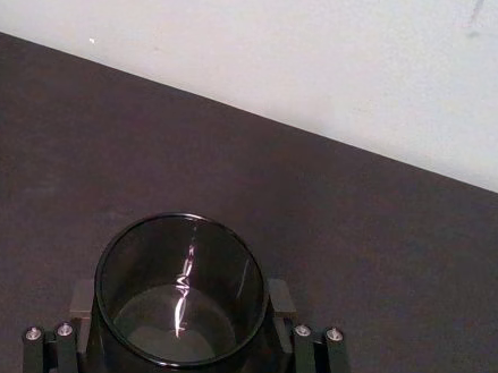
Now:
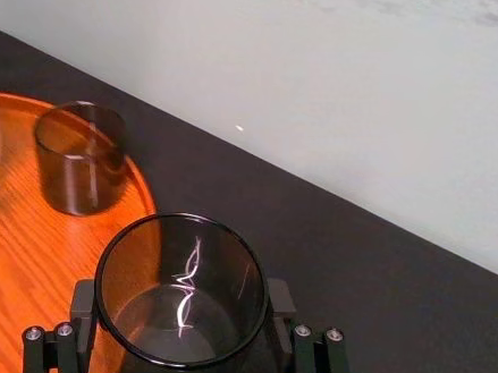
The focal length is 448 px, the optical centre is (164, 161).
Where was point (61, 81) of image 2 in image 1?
out of view
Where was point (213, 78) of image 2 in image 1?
out of view
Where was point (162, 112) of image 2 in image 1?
[9, 37]
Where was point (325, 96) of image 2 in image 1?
out of view
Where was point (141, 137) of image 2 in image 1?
out of view
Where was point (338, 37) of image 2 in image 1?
out of view
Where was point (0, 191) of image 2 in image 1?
out of view
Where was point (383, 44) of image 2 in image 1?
out of view
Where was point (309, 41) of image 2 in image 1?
out of view
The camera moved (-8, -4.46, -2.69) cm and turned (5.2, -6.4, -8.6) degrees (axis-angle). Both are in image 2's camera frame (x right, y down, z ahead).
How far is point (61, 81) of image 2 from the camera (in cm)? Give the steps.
Same point in image 1: out of view, so can't triangulate
Estimated depth ~ 50.0 cm
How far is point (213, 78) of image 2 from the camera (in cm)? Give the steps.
Same point in image 1: out of view, so can't triangulate
Estimated depth ~ 42.4 cm
